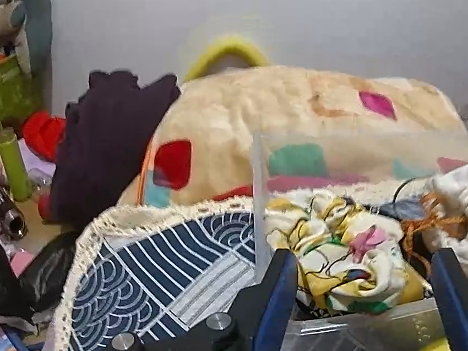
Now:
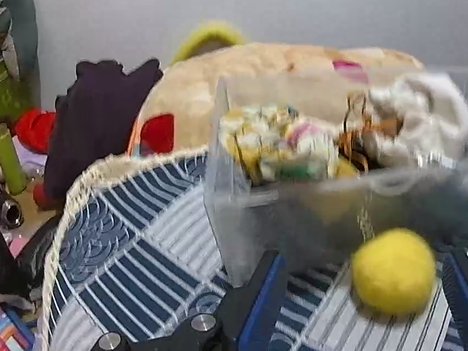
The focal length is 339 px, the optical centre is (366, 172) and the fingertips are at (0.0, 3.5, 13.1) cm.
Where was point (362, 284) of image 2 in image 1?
out of view
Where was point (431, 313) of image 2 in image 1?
out of view
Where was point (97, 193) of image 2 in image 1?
[112, 248]
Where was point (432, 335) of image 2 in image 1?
out of view
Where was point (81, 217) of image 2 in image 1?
[96, 276]
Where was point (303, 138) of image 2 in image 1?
[377, 255]
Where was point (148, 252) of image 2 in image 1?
[174, 332]
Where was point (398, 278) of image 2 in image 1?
out of view
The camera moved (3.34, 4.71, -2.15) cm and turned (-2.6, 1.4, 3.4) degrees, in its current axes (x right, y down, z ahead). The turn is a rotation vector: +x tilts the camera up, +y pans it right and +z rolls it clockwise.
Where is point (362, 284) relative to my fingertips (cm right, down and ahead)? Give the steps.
Same point in image 1: out of view, so can't triangulate
Depth ~ 17.7 cm
Right of the camera ~ -0.2 cm
Down from the camera ~ 6.1 cm
Offset = (right, down, depth) - fingertips = (-0.2, 6.1, 17.7) - (0.0, 3.5, 13.1) = (-0.2, 2.6, 4.6) cm
Between the fingers? no
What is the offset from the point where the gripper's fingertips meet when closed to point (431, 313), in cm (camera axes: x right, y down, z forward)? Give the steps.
Same point in image 1: out of view, so can't triangulate
Depth ~ 19.0 cm
Right of the camera ~ 3.9 cm
Down from the camera ~ 8.5 cm
Offset = (right, down, depth) - fingertips = (3.9, 8.5, 19.0) - (0.0, 3.5, 13.1) = (3.9, 5.0, 5.9) cm
Between the fingers? no
